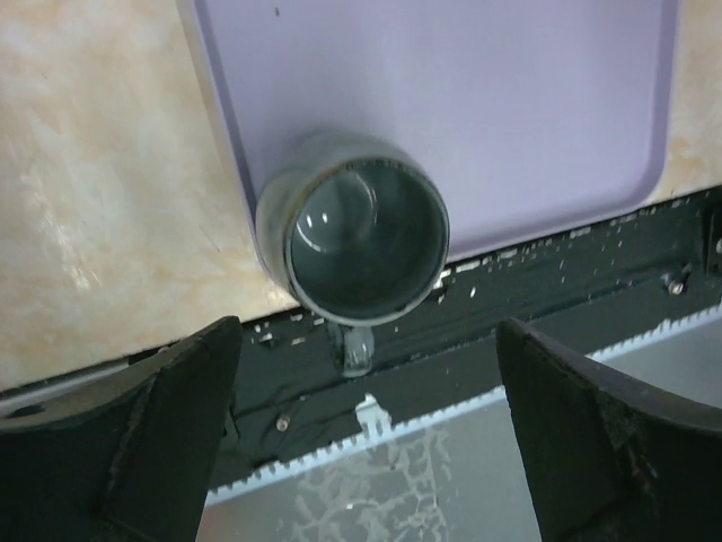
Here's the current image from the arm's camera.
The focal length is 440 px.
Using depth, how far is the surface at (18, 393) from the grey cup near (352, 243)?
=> 9 inches
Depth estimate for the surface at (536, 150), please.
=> 12 inches
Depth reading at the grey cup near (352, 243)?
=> 11 inches
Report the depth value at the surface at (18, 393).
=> 10 inches
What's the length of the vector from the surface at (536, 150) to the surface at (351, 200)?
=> 5 inches
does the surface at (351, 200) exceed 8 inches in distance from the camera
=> Yep
